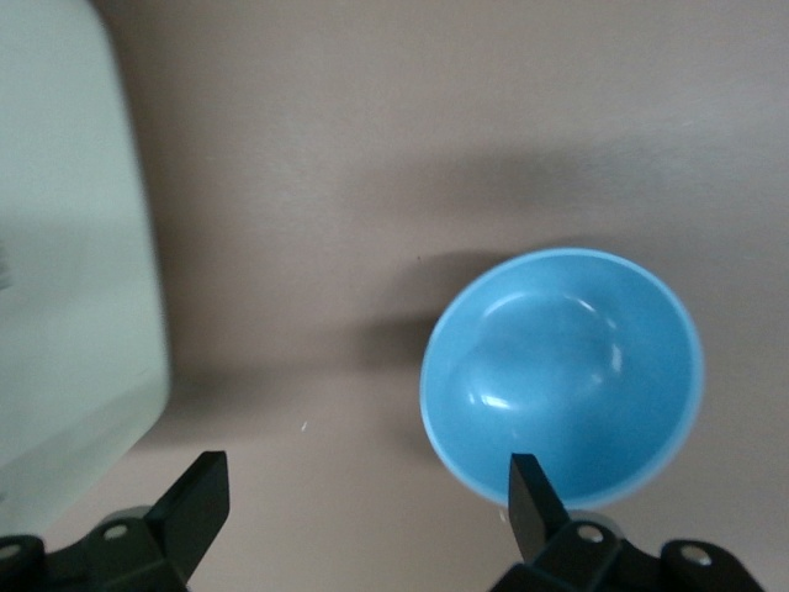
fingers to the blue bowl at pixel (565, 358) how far About 15.2 cm.
